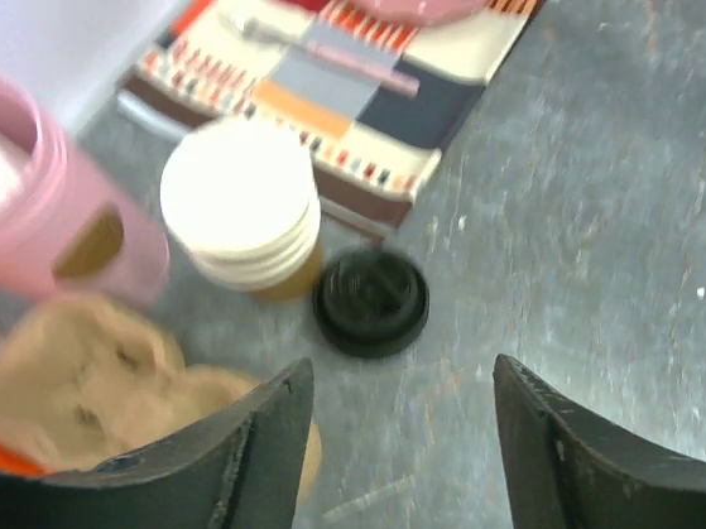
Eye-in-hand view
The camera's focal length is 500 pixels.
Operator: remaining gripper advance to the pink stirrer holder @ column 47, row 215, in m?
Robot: 0.136
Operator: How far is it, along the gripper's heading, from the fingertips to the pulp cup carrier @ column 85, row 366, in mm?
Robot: 109
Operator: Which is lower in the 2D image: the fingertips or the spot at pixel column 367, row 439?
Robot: the spot at pixel column 367, row 439
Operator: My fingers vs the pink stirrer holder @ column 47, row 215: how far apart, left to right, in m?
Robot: 0.203 to the left
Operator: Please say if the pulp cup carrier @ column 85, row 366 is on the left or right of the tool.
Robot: left
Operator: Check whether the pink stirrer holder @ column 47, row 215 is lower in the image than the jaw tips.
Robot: no
